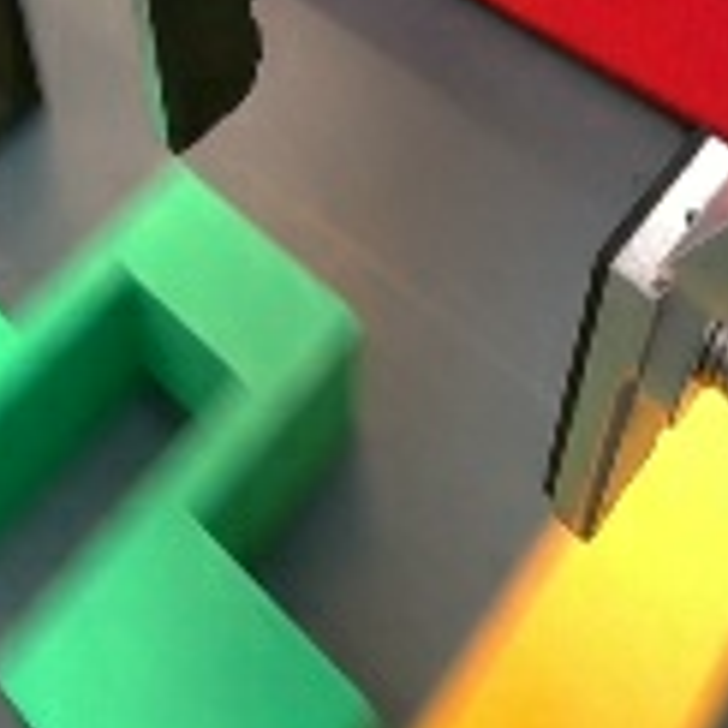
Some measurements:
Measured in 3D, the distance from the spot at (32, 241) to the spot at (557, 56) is 17 cm.
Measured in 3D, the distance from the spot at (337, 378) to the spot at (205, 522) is 4 cm.
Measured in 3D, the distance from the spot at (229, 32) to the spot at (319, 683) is 9 cm.
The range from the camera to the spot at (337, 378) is 22 cm.
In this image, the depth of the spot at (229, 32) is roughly 17 cm.
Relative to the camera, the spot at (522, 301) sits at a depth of 26 cm.
